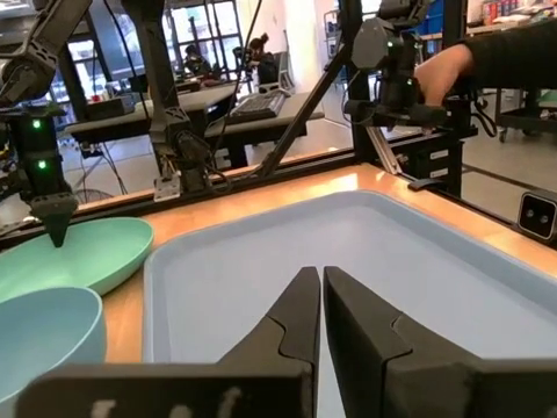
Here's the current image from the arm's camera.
In this image, the depth of the spot at pixel (247, 130) is roughly 109 cm.
The photo places the spot at pixel (27, 100) at a depth of 53 cm.
The spot at pixel (27, 100) and the spot at pixel (140, 312) are 35 cm apart.
Along the camera's viewing axis, the spot at pixel (114, 253) is 57 cm out.
Going straight from the spot at pixel (316, 259) to the spot at pixel (114, 253) covers 32 cm.
Of the pair the spot at pixel (101, 223) and the spot at pixel (485, 158), the one farther out is the spot at pixel (485, 158).
